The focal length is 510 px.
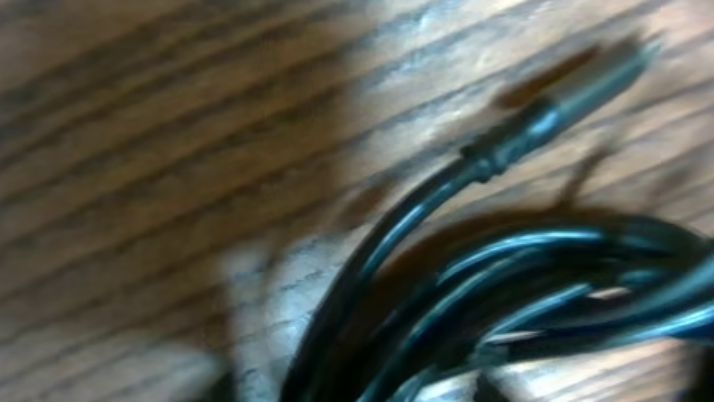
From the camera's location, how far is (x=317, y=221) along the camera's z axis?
0.307 ft

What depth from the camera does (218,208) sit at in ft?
0.29

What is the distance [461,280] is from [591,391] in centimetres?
5.5

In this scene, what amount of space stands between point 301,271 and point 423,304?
0.077 ft

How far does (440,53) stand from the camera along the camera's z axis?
0.09 meters

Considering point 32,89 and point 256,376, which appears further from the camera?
point 256,376

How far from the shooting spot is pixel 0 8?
0.245 feet

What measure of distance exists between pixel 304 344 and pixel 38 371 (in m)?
0.05

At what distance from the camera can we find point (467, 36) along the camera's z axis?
0.09 m

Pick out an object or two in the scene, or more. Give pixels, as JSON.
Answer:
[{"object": "cables", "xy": [517, 297]}]

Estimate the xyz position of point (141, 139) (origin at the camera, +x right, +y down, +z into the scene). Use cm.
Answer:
(-3.5, -1.0, 8.4)

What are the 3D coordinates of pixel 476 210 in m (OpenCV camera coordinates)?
(0.023, 0.002, 0.097)

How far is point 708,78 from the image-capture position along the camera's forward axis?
96 millimetres

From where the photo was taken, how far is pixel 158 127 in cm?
8.3

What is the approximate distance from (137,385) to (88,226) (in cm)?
3.4

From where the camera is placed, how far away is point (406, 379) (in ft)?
0.30
